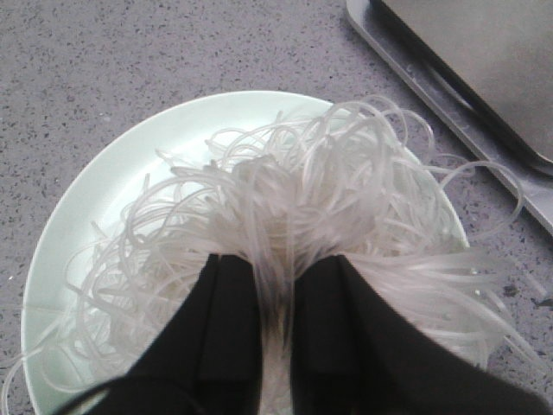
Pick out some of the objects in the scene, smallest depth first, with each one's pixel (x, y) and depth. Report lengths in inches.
- silver metal tray: [537, 187], 7.2 in
- pale green plate: [115, 177], 8.0 in

